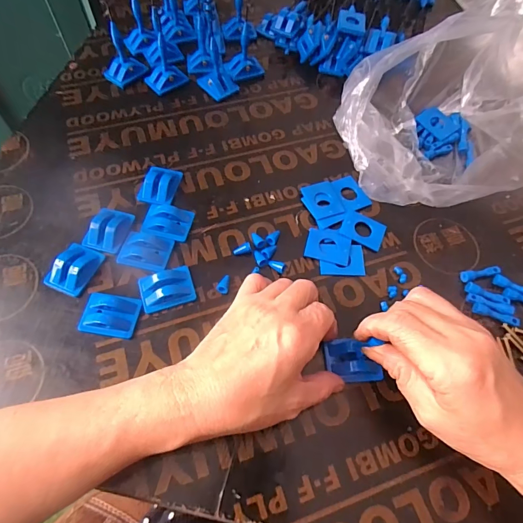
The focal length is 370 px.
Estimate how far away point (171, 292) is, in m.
0.311
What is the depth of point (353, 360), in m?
0.288
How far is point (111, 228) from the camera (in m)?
0.334
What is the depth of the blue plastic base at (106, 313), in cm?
30.5
